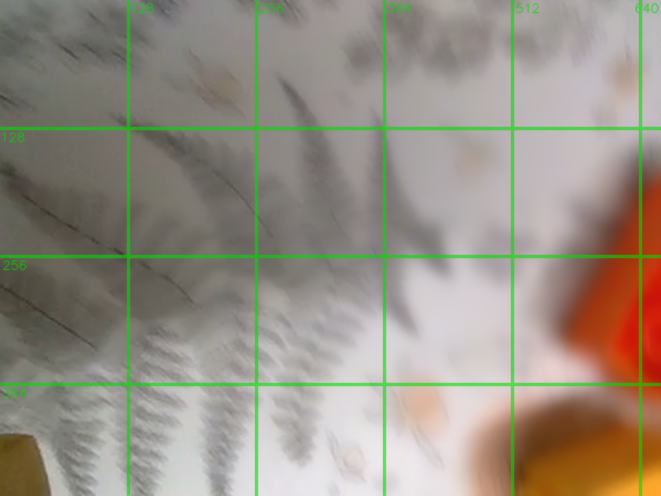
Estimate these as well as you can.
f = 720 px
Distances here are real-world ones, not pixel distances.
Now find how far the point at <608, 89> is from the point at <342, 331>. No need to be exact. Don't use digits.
eleven centimetres
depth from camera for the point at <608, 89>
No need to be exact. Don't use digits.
twenty-two centimetres
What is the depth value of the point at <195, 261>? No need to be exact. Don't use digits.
eighteen centimetres
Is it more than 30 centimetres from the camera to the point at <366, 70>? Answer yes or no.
no
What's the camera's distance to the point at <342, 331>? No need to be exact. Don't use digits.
nineteen centimetres
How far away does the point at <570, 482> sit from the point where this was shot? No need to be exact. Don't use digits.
nineteen centimetres
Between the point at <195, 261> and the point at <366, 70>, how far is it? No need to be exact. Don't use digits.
seven centimetres
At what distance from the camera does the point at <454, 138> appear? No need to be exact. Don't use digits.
twenty centimetres
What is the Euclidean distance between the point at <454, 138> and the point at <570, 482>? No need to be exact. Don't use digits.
ten centimetres
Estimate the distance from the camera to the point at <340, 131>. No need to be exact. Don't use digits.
nineteen centimetres
